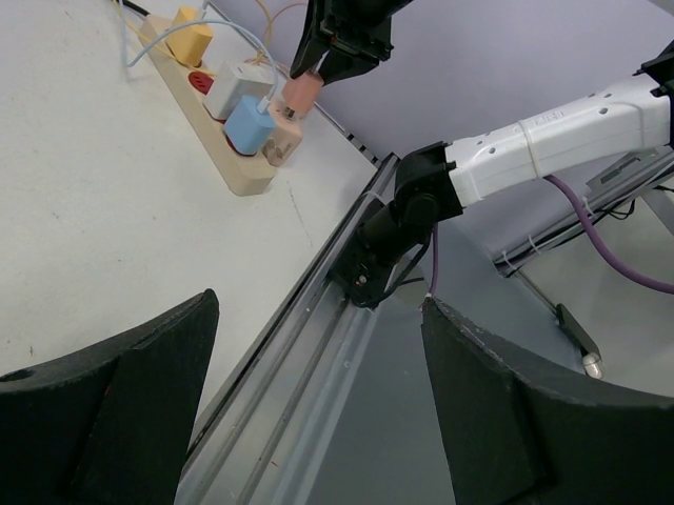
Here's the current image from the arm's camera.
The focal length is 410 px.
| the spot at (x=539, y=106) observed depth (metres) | 0.652 |
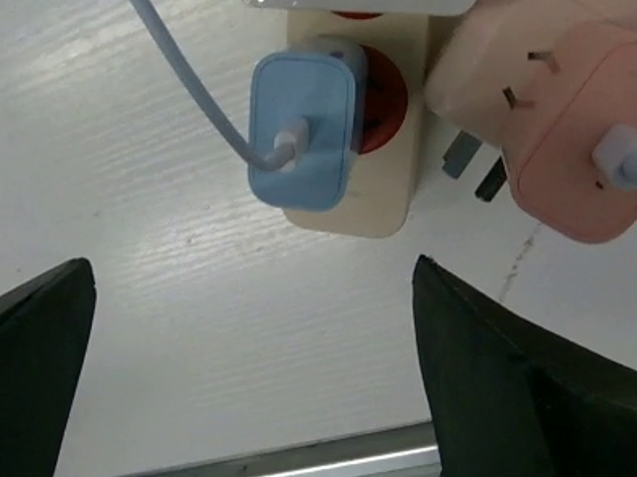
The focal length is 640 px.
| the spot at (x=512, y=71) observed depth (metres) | 0.174 |
